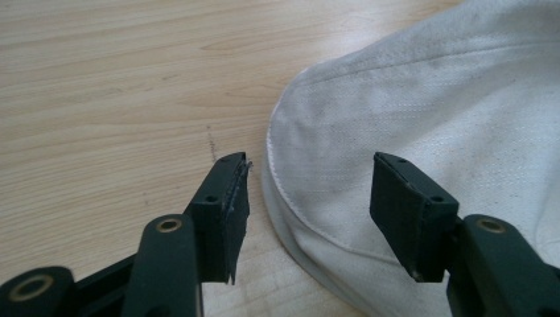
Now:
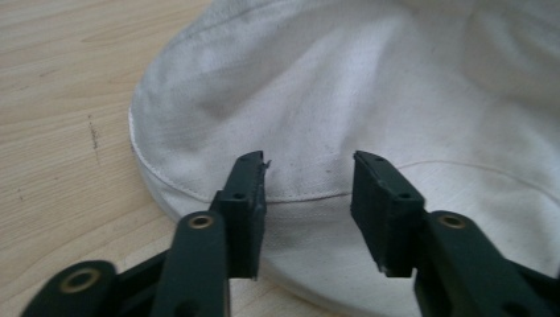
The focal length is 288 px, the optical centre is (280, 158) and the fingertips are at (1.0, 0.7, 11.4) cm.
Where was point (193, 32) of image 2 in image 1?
[361, 68]
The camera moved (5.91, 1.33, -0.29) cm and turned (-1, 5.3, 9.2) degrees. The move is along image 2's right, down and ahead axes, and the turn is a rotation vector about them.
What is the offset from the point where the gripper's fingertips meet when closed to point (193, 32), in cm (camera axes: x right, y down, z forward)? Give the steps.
Match in image 1: (361, 68)
Lens distortion: small
With the camera's turn undone = (361, 68) rotated by (1, -5.3, -9.2) degrees = (318, 55)
Shift in x = 318 − 193 = 125 px
Pixels from centre = 318 − 280 = 38 px
Depth = (focal length × move right − pixels from centre × move ahead) ÷ shift = (288 × 5.91 − 38 × (-0.29)) ÷ 125 = (1702.08 − (-11.02)) ÷ 125 = 1713.1 ÷ 125 = 13.7 cm
Right of the camera = (x − centre x) × depth ÷ focal length = (193 − 280) × 13.7 ÷ 288 = -4.1 cm
Down from the camera = (y − centre y) × depth ÷ focal length = (32 − 158) × 13.7 ÷ 288 = -6.0 cm
Offset = (right, down, depth) − fingertips = (-4.1, -6.0, 13.7) − (1.0, 0.7, 11.4) = (-5.1, -6.7, 2.3) cm
Is that point where the fingertips would close? no
